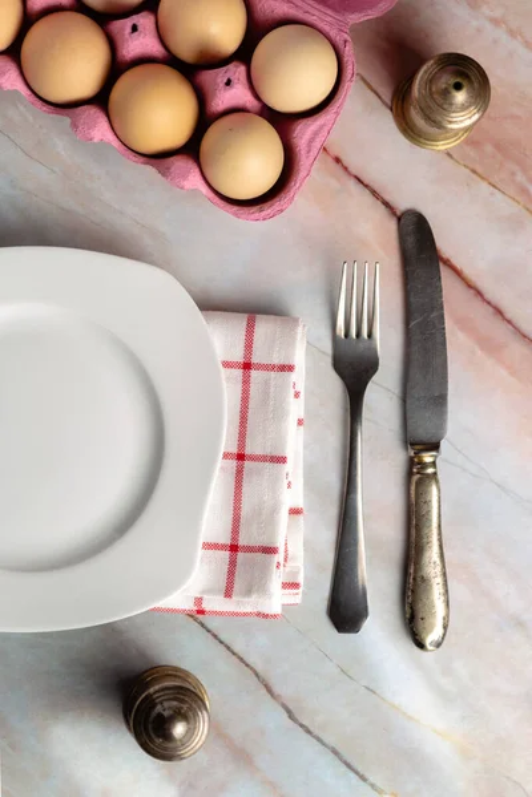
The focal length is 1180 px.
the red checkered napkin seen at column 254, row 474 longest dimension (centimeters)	16.0
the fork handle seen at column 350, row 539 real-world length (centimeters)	13.1
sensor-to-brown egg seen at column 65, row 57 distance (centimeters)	57.0
